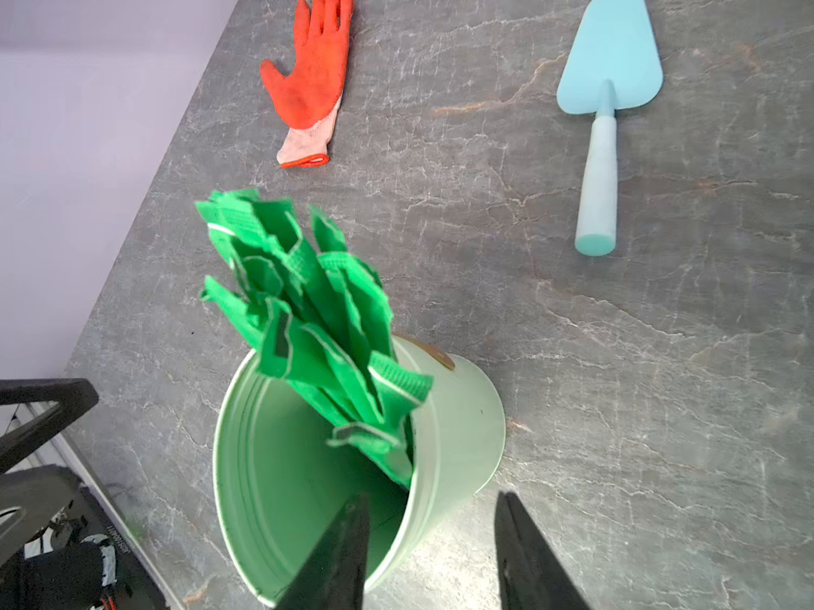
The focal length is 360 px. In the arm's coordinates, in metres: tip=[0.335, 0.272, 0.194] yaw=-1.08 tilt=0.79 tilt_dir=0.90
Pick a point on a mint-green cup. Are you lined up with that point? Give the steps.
Mint-green cup: at (266, 527)
Going straight down, the gripper lands at: (524, 451)
Error right in the picture ≈ -0.100 m
Error up in the picture ≈ -0.025 m
Picture right, in the arm's axes = (cos(yaw), sin(yaw)) = (cos(-1.08), sin(-1.08)) = (0.471, -0.882)
Picture up, in the arm's axes = (-sin(yaw), cos(yaw)) = (0.882, 0.471)
Move = error right × picture right + error up × picture up = -0.100 × (0.471, -0.882) + (-0.025) × (0.882, 0.471) = (-0.069, 0.076) m
Target = tip + move = (0.335, 0.272) + (-0.069, 0.076) = (0.266, 0.348) m
Distance to move = √((-0.069)² + 0.076²) = 0.103 m
Lined up (within 0.02 m)? 0.103 ≥ 0.02, so no
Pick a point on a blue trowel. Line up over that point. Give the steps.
Blue trowel: at (612, 76)
Going straight down, the gripper lands at: (524, 451)
Error right in the picture ≈ 0.084 m
Error up in the picture ≈ 0.260 m
Picture right, in the arm's axes = (cos(yaw), sin(yaw)) = (cos(-1.08), sin(-1.08)) = (0.471, -0.882)
Picture up, in the arm's axes = (-sin(yaw), cos(yaw)) = (0.882, 0.471)
Move = error right × picture right + error up × picture up = 0.084 × (0.471, -0.882) + 0.260 × (0.882, 0.471) = (0.269, 0.048) m
Target = tip + move = (0.335, 0.272) + (0.269, 0.048) = (0.604, 0.320) m
Distance to move = √(0.269² + 0.048²) = 0.273 m
Lined up before the move (within 0.02 m)? 0.273 ≥ 0.02, so no
